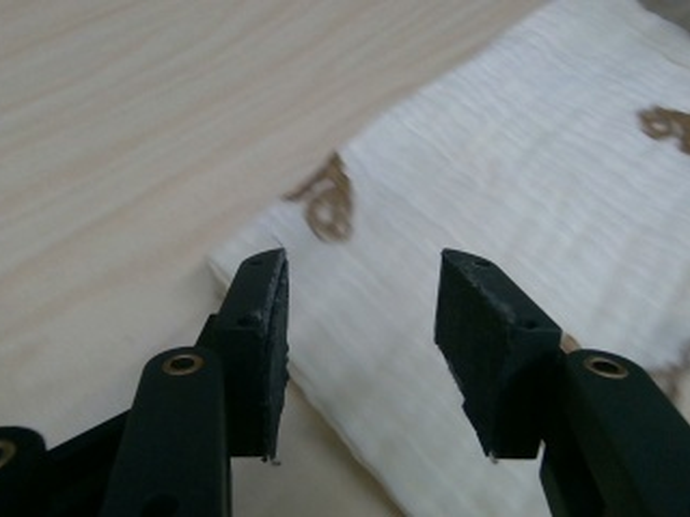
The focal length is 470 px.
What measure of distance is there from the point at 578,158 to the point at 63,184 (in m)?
0.222

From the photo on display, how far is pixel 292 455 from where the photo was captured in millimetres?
141

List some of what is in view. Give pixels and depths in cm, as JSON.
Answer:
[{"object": "cloth", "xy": [537, 216], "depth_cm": 19.7}]

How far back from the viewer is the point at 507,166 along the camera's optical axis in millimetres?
210

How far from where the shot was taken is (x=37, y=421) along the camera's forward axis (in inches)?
5.42

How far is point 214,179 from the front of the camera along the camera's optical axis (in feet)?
0.626

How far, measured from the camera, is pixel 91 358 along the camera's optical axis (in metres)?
0.149

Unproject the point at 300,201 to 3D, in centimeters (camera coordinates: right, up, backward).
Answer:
(-1.8, 2.3, -18.9)

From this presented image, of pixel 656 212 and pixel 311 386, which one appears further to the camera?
pixel 656 212

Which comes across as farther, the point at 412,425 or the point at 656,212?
the point at 656,212

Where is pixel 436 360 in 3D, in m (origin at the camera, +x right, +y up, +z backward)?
(0.031, -0.035, -0.161)

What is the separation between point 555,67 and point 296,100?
0.139m

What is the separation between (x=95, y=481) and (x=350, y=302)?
4.51 inches

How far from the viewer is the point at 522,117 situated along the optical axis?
22.7 centimetres

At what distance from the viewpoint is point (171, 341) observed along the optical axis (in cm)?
15.4

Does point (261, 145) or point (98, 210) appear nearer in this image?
point (98, 210)

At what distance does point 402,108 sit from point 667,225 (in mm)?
124

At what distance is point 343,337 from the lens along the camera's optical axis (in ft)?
0.530
